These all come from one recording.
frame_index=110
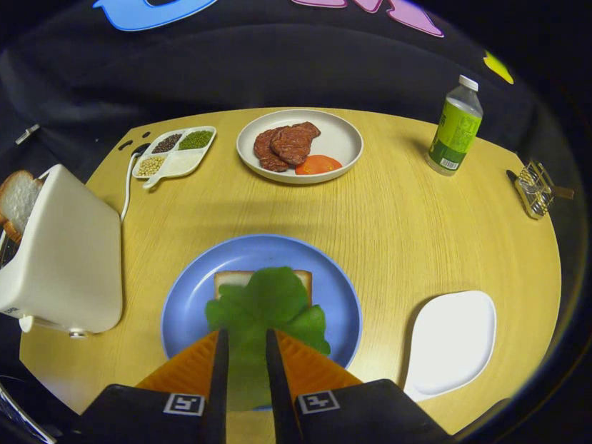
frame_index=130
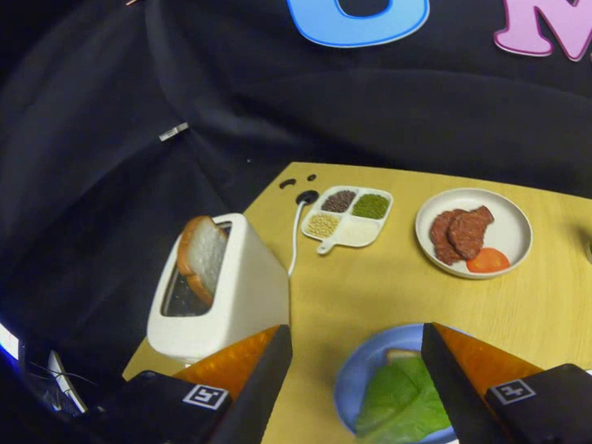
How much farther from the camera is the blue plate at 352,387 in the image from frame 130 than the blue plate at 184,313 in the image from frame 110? 53 mm
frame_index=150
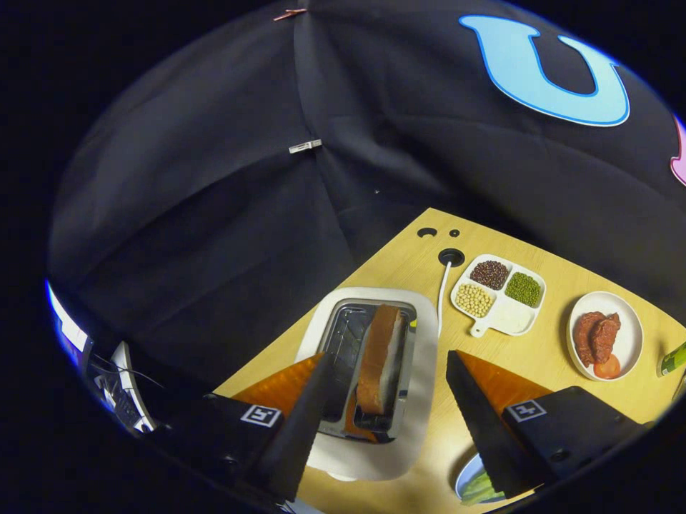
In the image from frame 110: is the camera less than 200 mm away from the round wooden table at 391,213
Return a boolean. false
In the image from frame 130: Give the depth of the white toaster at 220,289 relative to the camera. roughly 264 mm
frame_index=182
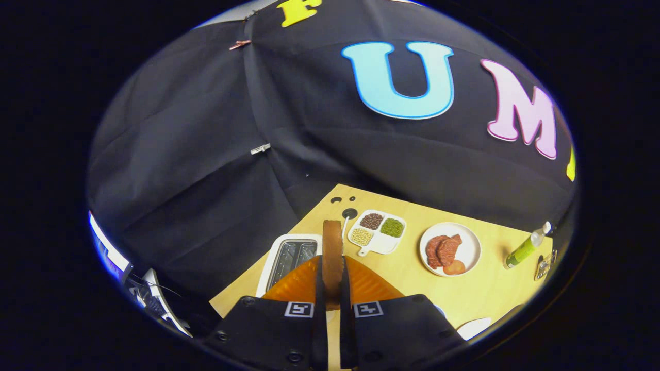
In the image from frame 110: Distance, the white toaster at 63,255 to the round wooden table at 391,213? roughly 393 mm
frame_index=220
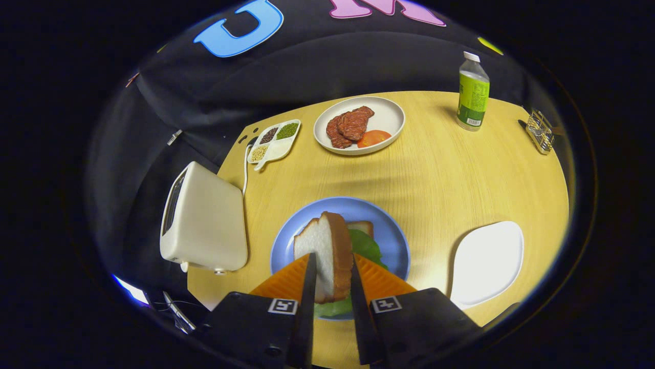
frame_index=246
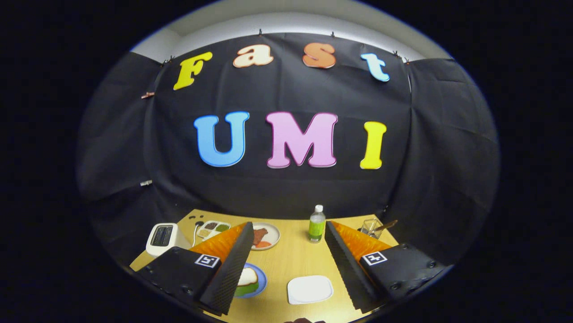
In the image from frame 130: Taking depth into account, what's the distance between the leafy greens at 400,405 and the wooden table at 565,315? roughly 280 mm
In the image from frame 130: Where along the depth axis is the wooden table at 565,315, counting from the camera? roughly 209 mm
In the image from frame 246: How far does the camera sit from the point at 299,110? roughly 687 mm
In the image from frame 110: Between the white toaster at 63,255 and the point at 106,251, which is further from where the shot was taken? the point at 106,251
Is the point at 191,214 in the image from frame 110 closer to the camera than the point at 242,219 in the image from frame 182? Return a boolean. true
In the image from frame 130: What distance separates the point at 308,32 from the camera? roughly 446 mm
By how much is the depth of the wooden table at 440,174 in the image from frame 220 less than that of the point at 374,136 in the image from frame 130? 361 mm
